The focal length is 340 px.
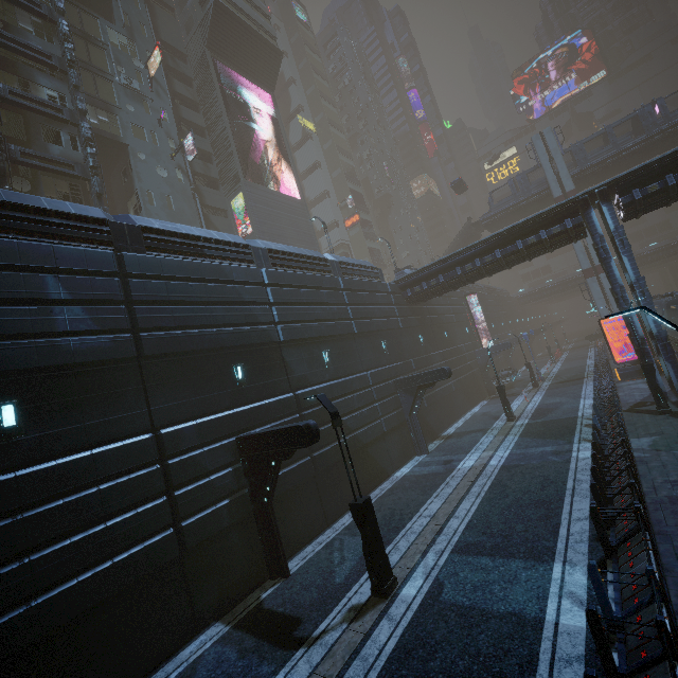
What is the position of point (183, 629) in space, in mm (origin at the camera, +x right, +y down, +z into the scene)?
(-4385, 8216, 9578)

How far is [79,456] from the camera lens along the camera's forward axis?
28.9 ft

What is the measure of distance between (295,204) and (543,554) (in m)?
37.8

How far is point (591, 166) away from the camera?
38531 millimetres

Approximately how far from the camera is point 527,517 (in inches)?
430

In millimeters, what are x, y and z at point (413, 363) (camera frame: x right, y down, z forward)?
(5449, 1816, 24734)

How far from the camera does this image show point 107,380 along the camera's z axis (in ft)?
32.7

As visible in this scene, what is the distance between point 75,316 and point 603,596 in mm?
13931

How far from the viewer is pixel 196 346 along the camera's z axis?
1218cm

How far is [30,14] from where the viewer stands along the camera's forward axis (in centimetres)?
2394

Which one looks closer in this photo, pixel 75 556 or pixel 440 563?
pixel 75 556

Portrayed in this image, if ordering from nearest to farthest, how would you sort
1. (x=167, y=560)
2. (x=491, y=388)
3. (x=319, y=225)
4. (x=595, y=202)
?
1. (x=167, y=560)
2. (x=595, y=202)
3. (x=491, y=388)
4. (x=319, y=225)

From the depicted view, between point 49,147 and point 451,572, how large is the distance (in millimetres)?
31833

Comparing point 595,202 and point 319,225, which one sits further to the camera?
point 319,225

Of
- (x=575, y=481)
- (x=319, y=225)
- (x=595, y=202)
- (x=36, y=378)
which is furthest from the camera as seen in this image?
(x=319, y=225)

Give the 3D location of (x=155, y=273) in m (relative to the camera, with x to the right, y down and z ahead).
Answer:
(-6.40, -2.27, 11.81)

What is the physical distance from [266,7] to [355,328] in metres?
45.5

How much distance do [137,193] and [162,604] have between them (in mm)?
28027

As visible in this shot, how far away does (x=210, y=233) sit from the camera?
15172mm

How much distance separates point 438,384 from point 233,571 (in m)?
19.8

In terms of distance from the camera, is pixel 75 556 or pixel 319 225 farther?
pixel 319 225

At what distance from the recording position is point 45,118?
22562 millimetres

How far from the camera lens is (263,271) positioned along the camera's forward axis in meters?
15.9
